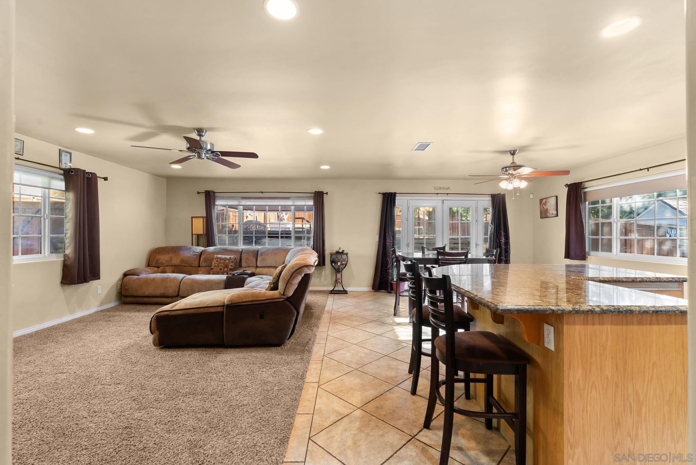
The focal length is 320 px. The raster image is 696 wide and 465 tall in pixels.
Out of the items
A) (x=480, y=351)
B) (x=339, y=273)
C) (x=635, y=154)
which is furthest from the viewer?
(x=339, y=273)

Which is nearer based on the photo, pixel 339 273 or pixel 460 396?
pixel 460 396

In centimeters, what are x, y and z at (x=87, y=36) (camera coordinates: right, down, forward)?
(-155, -116, 193)

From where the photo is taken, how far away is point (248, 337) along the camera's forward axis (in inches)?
131

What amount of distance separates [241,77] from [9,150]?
2.19 metres

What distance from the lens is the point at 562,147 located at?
4230 mm

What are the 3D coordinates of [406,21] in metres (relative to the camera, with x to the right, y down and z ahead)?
(0.33, -1.16, 1.78)

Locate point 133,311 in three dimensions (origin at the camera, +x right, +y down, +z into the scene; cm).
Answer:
(-325, 119, 489)

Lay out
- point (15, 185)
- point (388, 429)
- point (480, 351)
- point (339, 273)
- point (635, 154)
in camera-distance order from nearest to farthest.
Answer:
point (480, 351)
point (388, 429)
point (15, 185)
point (635, 154)
point (339, 273)

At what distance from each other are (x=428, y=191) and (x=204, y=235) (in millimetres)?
4741

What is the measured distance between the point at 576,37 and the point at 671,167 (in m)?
3.36

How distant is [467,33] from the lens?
188cm

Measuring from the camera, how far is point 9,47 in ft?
1.68

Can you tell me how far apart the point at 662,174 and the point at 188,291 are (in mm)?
6856

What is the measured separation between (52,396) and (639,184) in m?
6.81

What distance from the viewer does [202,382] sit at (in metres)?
2.58

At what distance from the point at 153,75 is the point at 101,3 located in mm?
733

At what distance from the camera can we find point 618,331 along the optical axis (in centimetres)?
142

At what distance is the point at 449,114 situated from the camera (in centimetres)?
314

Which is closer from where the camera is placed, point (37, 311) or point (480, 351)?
point (480, 351)

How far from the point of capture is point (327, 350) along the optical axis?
3279 millimetres

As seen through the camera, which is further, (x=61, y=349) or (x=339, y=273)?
(x=339, y=273)

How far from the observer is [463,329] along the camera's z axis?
261cm
